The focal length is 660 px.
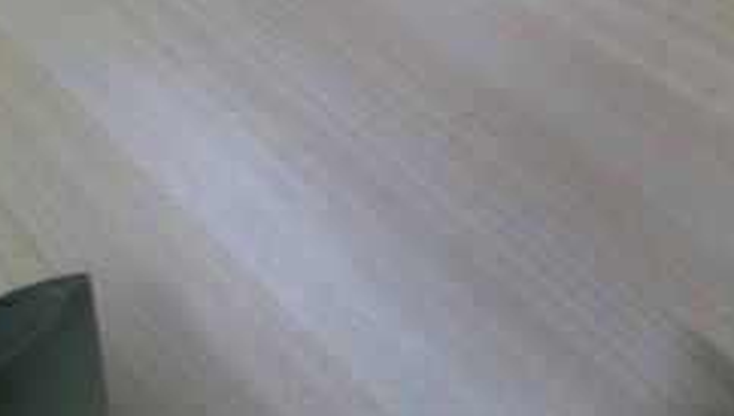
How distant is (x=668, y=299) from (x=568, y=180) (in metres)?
0.026

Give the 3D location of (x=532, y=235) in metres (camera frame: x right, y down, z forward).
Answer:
(0.028, 0.005, 0.111)

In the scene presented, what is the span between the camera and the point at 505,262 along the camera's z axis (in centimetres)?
10.8

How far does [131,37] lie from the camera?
13.3cm

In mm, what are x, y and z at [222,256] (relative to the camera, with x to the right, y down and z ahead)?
(-24, 8, 108)

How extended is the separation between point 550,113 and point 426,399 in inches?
2.33

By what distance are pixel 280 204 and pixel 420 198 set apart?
0.94 inches

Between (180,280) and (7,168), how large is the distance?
0.131ft

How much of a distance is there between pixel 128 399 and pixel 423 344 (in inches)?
1.76

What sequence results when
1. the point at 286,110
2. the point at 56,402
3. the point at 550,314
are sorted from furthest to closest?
the point at 286,110, the point at 550,314, the point at 56,402

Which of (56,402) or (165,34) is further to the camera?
(165,34)

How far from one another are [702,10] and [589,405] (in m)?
0.089

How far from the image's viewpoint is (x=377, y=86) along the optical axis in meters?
0.127

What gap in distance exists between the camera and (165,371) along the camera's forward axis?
0.321 ft

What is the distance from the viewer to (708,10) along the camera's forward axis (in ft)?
0.452

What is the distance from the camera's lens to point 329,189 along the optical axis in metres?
0.115

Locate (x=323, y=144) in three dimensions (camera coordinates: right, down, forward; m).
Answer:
(-0.008, -0.011, 0.120)

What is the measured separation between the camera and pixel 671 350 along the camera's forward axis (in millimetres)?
100

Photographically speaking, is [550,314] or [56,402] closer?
[56,402]

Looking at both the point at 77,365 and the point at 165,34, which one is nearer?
the point at 77,365

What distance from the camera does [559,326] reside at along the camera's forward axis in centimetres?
10.2

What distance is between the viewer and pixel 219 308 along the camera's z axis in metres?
0.103

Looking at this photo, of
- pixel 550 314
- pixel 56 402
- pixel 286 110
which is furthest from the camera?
pixel 286 110
